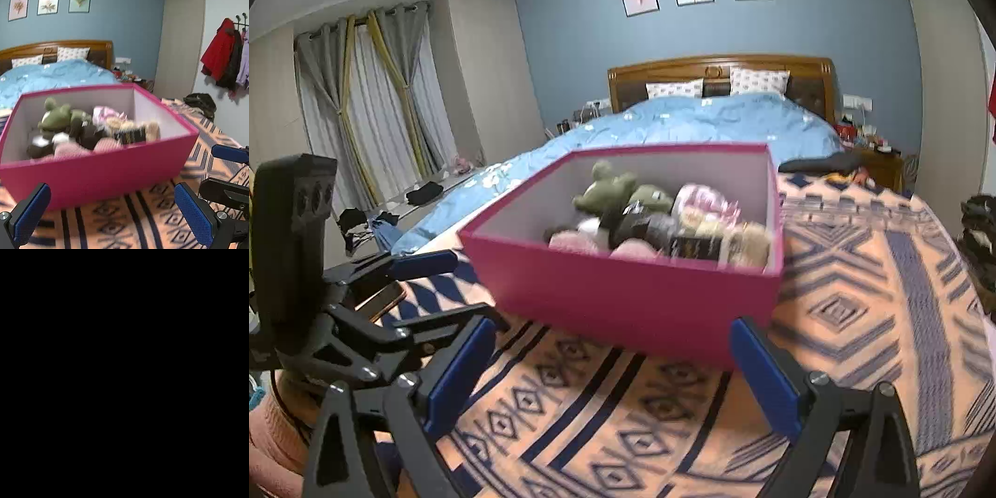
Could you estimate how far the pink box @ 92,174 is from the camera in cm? Approximately 16.6 cm.
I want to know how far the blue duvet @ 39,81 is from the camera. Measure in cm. Somewhere near 99.0 cm.
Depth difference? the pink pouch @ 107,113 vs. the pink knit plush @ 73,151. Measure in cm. Estimated 15.9 cm.
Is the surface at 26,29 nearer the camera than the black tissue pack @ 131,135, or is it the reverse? The black tissue pack @ 131,135 is closest.
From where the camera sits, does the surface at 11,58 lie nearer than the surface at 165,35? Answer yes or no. yes
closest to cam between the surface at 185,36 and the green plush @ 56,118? The green plush @ 56,118 is closest.
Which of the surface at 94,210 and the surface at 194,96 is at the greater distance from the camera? It would be the surface at 194,96.
